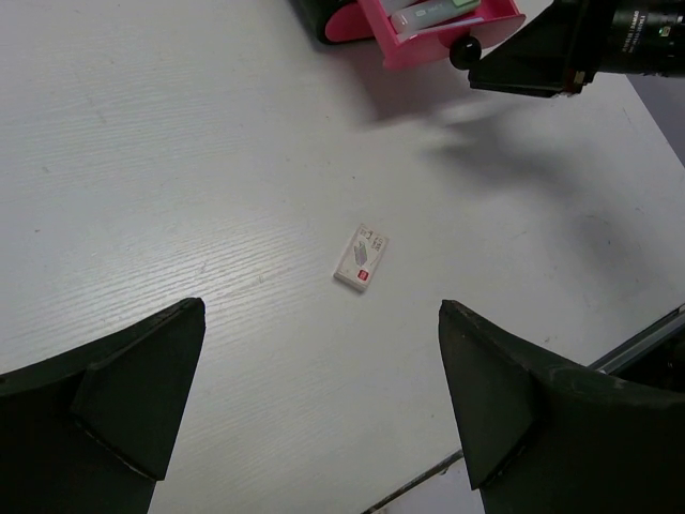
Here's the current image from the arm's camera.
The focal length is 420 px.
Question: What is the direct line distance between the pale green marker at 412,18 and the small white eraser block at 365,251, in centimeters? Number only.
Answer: 22.9

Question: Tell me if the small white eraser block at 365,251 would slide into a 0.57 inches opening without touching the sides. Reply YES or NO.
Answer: NO

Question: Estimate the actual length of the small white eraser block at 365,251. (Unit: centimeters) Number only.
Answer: 5.7

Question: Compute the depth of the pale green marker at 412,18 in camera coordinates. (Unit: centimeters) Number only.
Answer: 39.9

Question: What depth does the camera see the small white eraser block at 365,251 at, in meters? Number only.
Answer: 0.381

